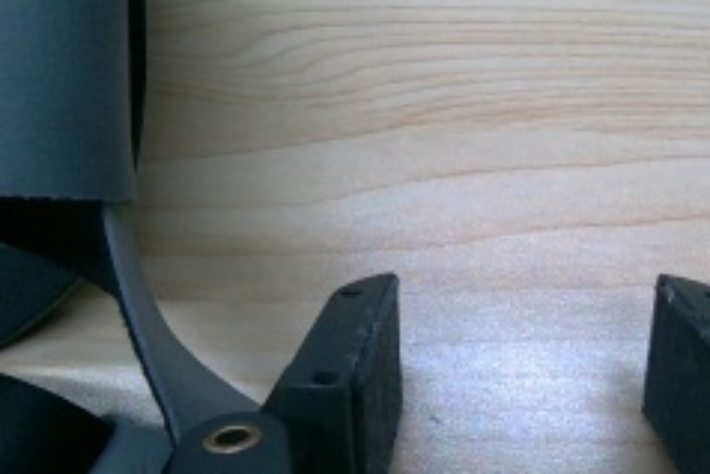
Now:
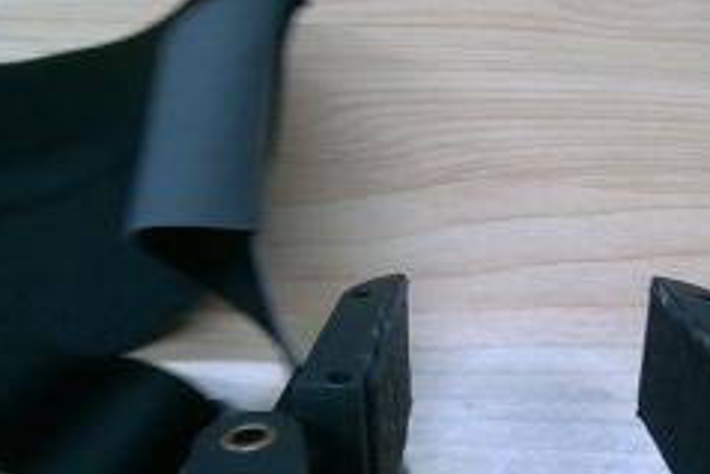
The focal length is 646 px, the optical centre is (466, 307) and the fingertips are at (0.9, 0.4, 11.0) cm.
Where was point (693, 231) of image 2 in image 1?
out of view
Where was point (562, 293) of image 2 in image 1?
[554, 268]
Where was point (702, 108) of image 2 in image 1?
out of view
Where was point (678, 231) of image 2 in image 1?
[698, 187]
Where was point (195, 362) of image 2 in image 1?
[80, 366]
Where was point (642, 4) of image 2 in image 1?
out of view
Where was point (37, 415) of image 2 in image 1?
out of view
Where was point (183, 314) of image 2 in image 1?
[57, 304]
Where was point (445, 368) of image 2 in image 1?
[414, 358]
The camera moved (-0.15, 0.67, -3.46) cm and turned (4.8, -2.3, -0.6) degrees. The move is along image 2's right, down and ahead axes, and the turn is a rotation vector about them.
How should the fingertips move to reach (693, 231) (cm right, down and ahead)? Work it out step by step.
In image 1: out of view, so can't triangulate
Estimated depth ≈ 16.7 cm
Right of the camera = (x − centre x) × depth / focal length = (693 − 466) × 16.7 / 646 = 5.9 cm
Down from the camera = (y − centre y) × depth / focal length = (231 − 307) × 16.7 / 646 = -2.0 cm
Offset = (right, down, depth) − fingertips = (5.9, -2.0, 16.7) − (0.9, 0.4, 11.0) = (5.0, -2.4, 5.7) cm
Between the fingers? no
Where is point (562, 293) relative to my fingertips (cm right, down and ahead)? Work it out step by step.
In image 1: (554, 268)
Lens distortion: small
With the camera's turn undone = (554, 268) rotated by (-4.8, 2.3, 0.6) degrees = (581, 323)
Disparity in y = 323 − 293 = 30 px
Pixels from centre = 323 − 307 = 16 px
Depth = (focal length × move down − pixels from centre × move ahead) / disparity = (646 × 0.67 − 16 × (-3.46)) / 30 = (432.82 − (-55.36)) / 30 = 488.18 / 30 = 16.3 cm
Right of the camera = (x − centre x) × depth / focal length = (562 − 466) × 16.3 / 646 = 2.4 cm
Down from the camera = (y − centre y) × depth / focal length = (293 − 307) × 16.3 / 646 = -0.4 cm
Offset = (right, down, depth) − fingertips = (2.4, -0.4, 16.3) − (0.9, 0.4, 11.0) = (1.5, -0.8, 5.3) cm
Between the fingers? no
